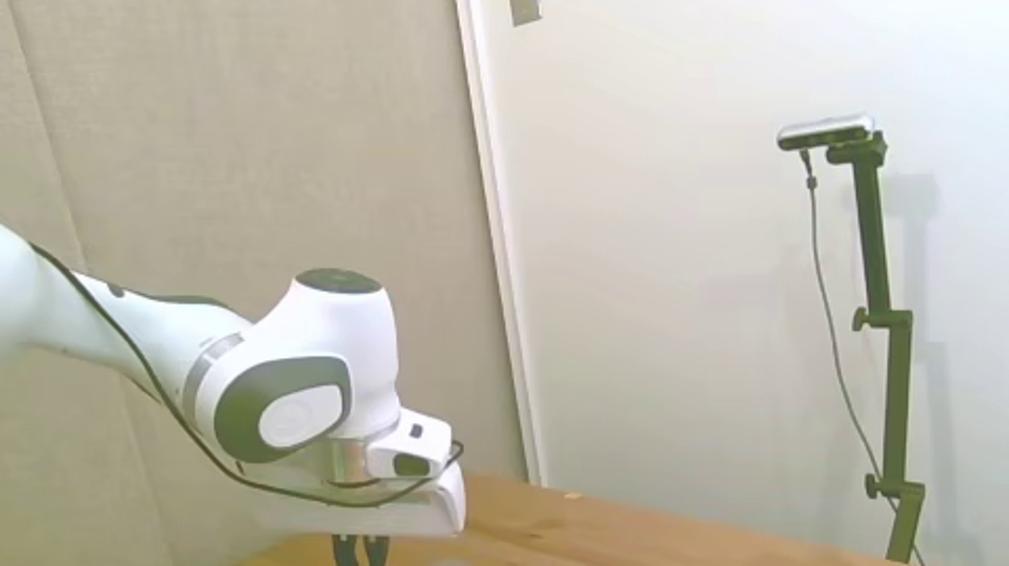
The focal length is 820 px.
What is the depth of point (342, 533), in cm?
78.1
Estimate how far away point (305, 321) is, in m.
0.63
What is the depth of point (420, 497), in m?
0.76
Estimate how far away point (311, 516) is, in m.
0.76
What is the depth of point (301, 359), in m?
0.62
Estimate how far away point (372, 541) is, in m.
0.79
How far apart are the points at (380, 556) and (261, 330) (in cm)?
27.2
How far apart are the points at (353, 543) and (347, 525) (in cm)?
2.9
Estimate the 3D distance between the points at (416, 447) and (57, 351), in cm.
28.1
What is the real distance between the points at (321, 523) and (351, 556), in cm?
5.0
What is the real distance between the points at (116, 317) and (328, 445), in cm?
18.9
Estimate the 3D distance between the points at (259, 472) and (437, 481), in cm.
16.2
